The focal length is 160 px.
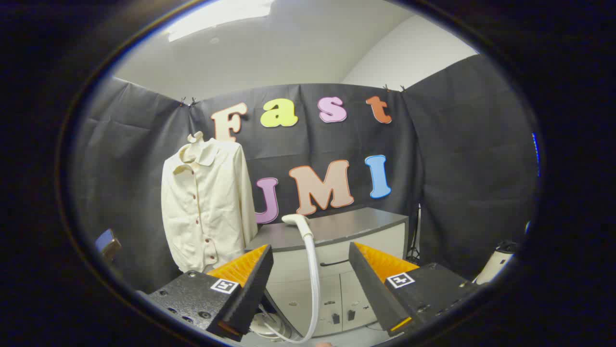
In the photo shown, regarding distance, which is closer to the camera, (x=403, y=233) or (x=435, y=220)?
(x=403, y=233)

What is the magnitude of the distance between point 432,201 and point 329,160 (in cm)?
74.8

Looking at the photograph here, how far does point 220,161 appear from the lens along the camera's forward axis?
0.480 meters

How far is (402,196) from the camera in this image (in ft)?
2.833

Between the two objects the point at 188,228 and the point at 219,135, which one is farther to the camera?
the point at 219,135

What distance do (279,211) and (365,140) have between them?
2.343ft

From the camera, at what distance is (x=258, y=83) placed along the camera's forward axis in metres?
1.535

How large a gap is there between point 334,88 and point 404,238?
1128mm

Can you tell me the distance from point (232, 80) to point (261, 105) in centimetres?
116.4

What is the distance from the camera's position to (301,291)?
1.197 ft

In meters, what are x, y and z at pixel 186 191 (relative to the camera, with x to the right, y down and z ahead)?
(-0.464, 0.060, 0.429)

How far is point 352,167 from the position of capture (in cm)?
89.4

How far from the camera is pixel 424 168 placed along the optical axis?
2.773ft

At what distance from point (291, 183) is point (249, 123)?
1.702 ft

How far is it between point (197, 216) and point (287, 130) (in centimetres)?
72.0

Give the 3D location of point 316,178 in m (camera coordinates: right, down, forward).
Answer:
(0.024, 0.008, 0.868)

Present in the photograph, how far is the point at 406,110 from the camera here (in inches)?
35.90

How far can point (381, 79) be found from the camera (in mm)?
1079

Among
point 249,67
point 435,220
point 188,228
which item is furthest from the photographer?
point 249,67

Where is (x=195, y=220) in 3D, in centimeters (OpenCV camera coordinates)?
(-41.1, 17.6, 40.8)

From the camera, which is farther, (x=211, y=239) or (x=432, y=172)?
(x=432, y=172)

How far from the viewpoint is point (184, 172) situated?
44.1 cm

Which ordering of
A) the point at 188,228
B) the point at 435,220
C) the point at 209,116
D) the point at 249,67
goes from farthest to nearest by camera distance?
the point at 249,67
the point at 209,116
the point at 435,220
the point at 188,228
